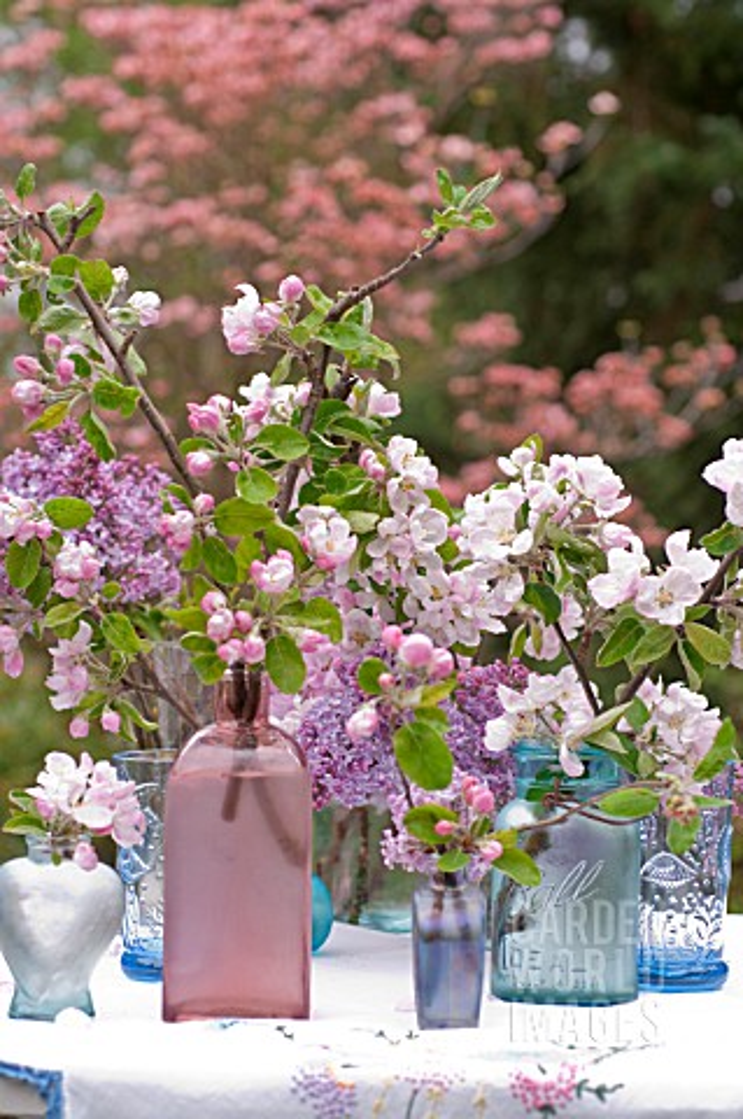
Width of the purple lilac bloom at (376, 754) please. Round it.
0.1 m wide.
Can you estimate how long the pink glass bottle at (238, 868) is? Round it.
I'd put the pink glass bottle at (238, 868) at 0.2 m.
How wide does the blue glass mason jar at (569, 894) measure? Round it.
Looks like 0.1 m.
